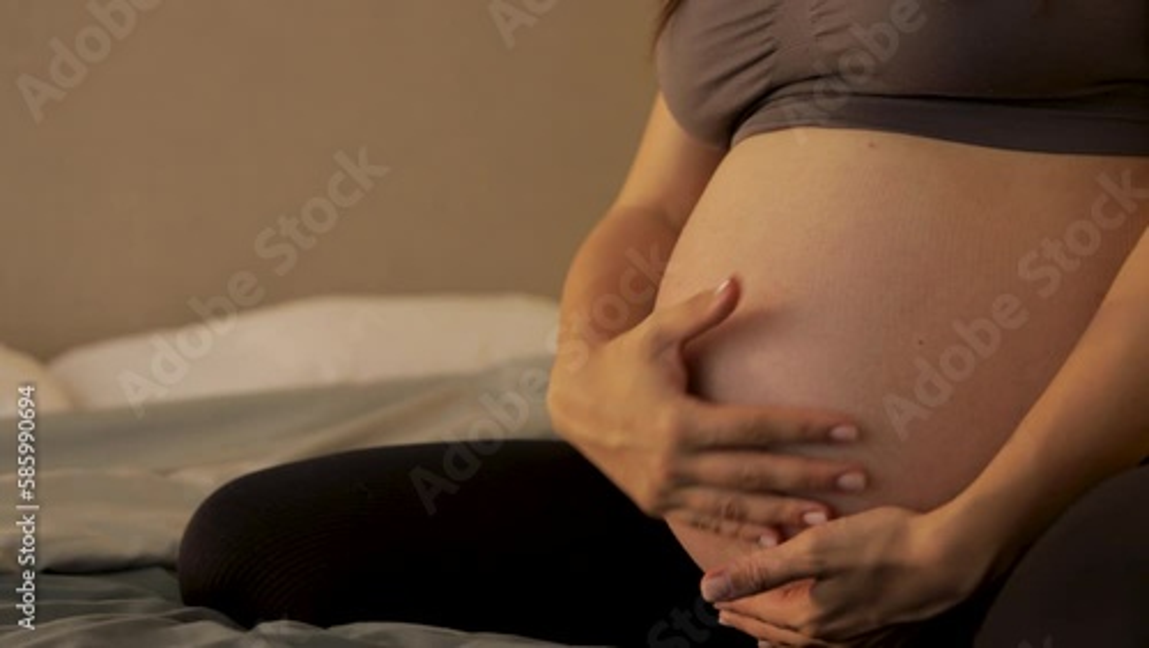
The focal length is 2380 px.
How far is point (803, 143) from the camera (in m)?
1.83
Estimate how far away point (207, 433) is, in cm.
257.0
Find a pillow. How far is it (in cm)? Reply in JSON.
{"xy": [311, 345], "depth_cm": 290.5}
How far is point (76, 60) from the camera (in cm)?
298.3
